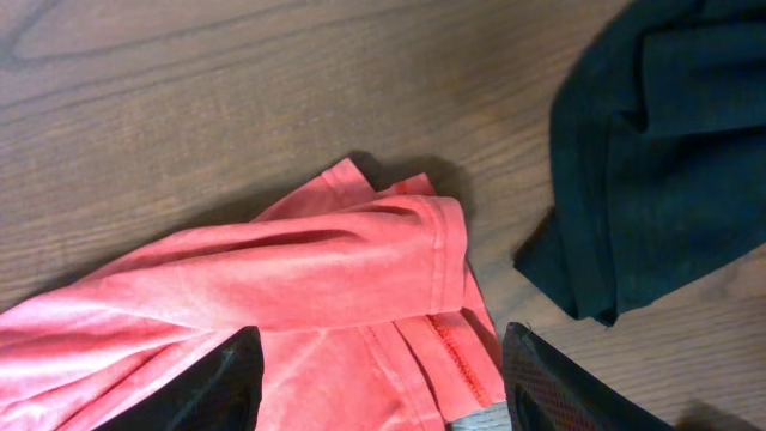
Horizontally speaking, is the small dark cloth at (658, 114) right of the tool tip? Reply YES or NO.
YES

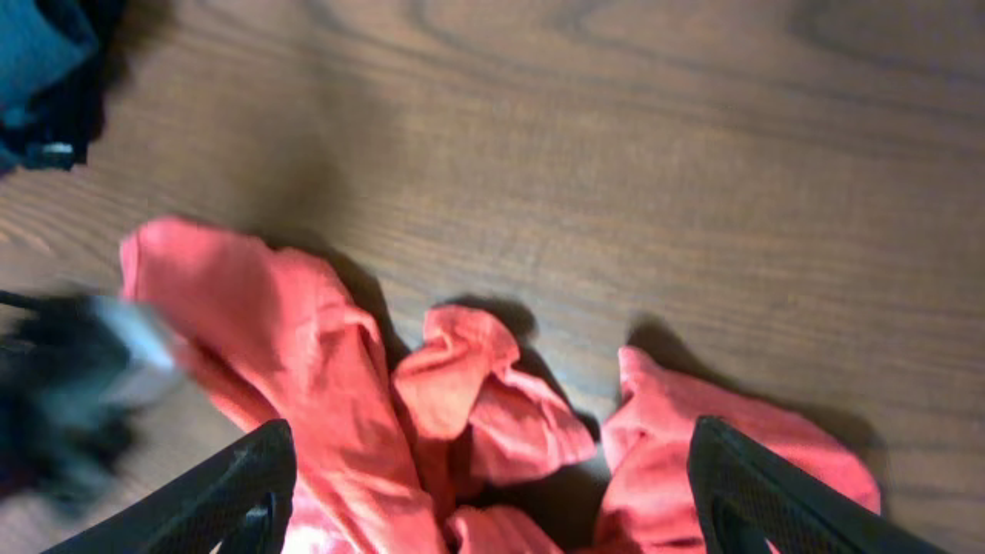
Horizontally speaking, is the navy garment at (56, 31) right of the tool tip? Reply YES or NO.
NO

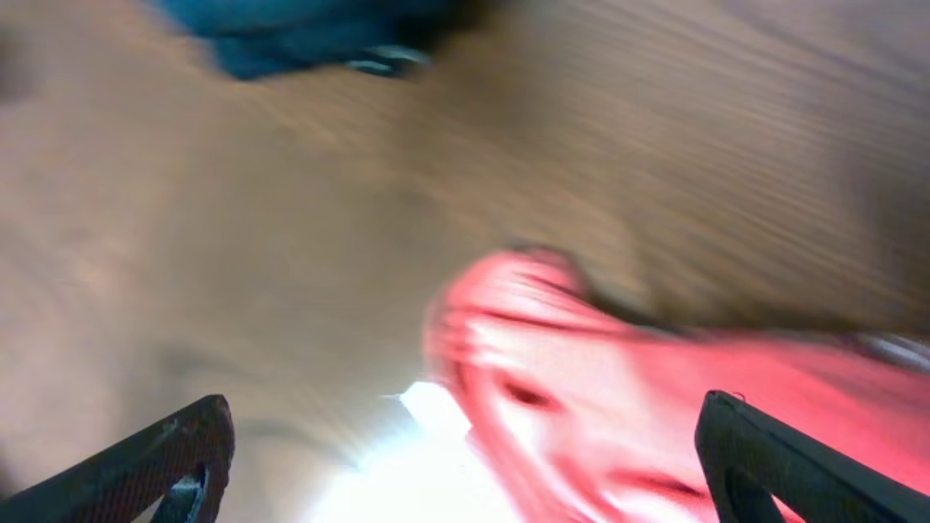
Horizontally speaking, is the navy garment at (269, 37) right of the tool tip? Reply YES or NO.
NO

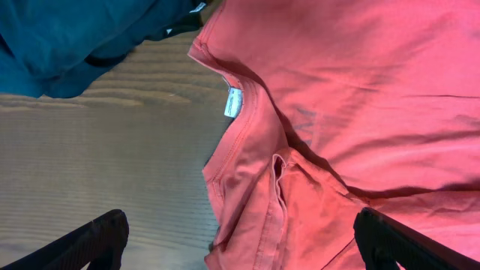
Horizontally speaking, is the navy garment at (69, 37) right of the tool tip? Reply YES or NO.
NO

